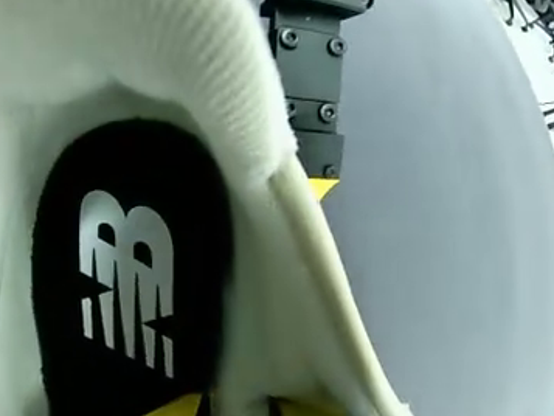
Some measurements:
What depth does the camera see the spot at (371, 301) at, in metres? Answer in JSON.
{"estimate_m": 0.151}
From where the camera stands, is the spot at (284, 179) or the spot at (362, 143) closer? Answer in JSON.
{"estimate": "spot at (284, 179)"}
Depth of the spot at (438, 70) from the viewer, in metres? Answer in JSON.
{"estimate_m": 0.203}
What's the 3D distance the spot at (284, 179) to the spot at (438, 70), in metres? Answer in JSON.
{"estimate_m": 0.199}
